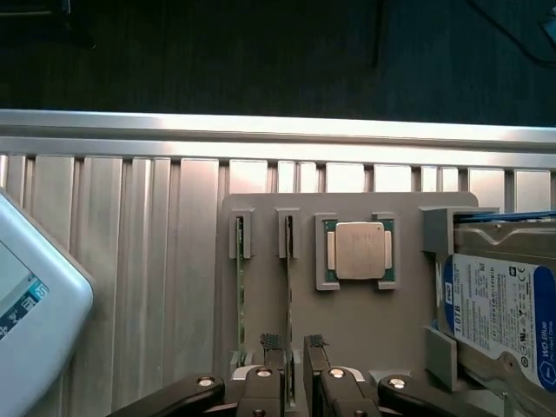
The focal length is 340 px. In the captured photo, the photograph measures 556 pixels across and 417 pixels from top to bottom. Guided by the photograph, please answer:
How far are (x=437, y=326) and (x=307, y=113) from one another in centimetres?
96.9

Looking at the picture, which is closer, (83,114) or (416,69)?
(83,114)

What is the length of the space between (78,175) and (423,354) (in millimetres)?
316

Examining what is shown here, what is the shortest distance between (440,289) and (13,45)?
144.6cm

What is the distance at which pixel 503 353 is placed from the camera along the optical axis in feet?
0.62

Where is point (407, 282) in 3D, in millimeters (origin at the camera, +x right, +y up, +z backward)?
(104, -56, -273)

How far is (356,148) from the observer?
0.29 m

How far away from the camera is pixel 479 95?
117.3 cm

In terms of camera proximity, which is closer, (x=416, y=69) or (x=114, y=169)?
(x=114, y=169)

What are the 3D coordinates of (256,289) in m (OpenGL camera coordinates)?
(-0.016, -0.061, -0.270)

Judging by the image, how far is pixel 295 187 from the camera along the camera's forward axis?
28.3cm

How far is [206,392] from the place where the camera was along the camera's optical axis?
9.5 cm

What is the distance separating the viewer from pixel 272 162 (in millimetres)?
286

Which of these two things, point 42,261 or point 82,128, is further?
point 82,128

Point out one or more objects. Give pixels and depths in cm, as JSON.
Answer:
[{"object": "square processor", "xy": [358, 249], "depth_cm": 25.9}, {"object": "ram", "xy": [289, 304], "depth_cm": 25.1}, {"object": "slatted metal table", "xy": [130, 261], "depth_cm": 27.7}, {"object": "grey tray", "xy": [347, 347], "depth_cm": 26.9}, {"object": "white control box", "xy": [26, 321], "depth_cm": 23.6}, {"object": "hard drive", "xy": [495, 313], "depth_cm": 19.6}]

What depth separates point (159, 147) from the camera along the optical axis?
0.923 ft

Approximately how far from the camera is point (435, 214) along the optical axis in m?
0.25

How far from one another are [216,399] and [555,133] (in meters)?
0.34
